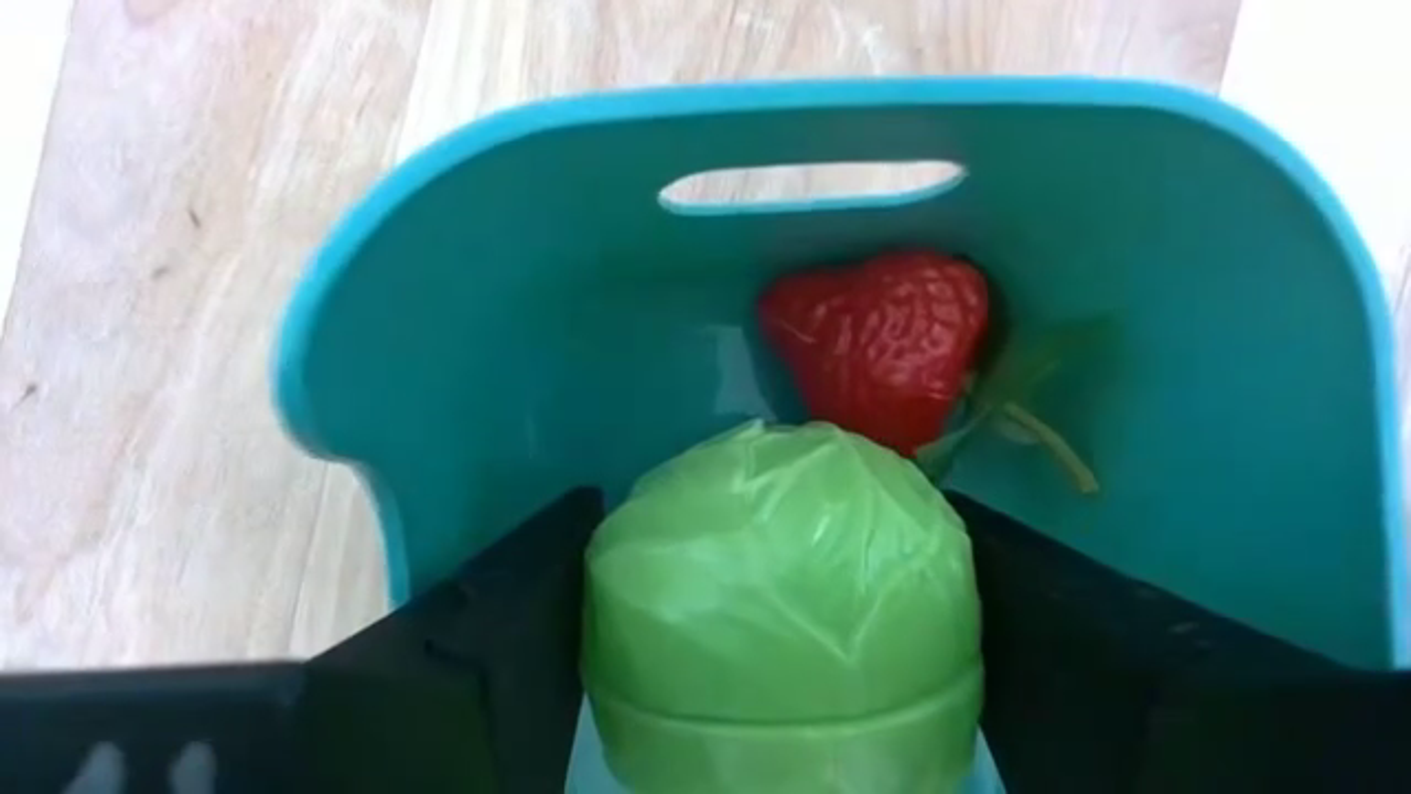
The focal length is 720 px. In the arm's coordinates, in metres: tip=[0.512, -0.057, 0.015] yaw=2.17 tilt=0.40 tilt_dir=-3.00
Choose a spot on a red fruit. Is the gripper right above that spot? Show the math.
Red fruit: pixel (876, 345)
Spot straight below the gripper: (777, 528)
Offset right in the image ≈ 0.009 m
Offset up in the image ≈ 0.026 m
Image right, in the arm's axes = (cos(yaw), sin(yaw)) = (cos(2.17), sin(2.17)) = (-0.564, 0.826)
Image up, in the arm's axes = (-sin(yaw), cos(yaw)) = (-0.826, -0.564)
Move = offset right × image right + offset up × image up = 0.009 × (-0.564, 0.826) + 0.026 × (-0.826, -0.564) = (-0.027, -0.007) m
New position = tip + move = (0.512, -0.057) + (-0.027, -0.007) = (0.485, -0.064) m
Length of the move = √((-0.027)² + (-0.007)²) = 0.028 m
Lined up (within 0.02 m)? 0.028 ≥ 0.02, so no
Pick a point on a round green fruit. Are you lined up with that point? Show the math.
Round green fruit: pixel (777, 578)
Spot straight below the gripper: (777, 528)
Offset right in the image ≈ -0.010 m
Offset up in the image ≈ 0.001 m
Image right, in the arm's axes = (cos(yaw), sin(yaw)) = (cos(2.17), sin(2.17)) = (-0.564, 0.826)
Image up, in the arm's axes = (-sin(yaw), cos(yaw)) = (-0.826, -0.564)
Move = offset right × image right + offset up × image up = -0.010 × (-0.564, 0.826) + 0.001 × (-0.826, -0.564) = (0.005, -0.009) m
New position = tip + move = (0.512, -0.057) + (0.005, -0.009) = (0.517, -0.066) m
Length of the move = √(0.005² + (-0.009)²) = 0.010 m
Lined up (within 0.02 m)? 0.010 < 0.02, so yes
